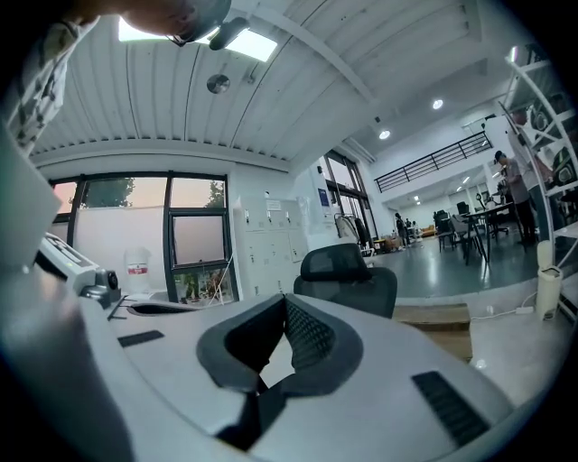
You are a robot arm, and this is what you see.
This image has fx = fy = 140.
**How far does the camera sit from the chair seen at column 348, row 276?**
Roughly 0.55 meters

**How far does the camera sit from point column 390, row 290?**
Roughly 0.42 meters

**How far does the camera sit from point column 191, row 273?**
Roughly 1.67 meters

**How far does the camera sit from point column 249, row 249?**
Roughly 1.47 meters

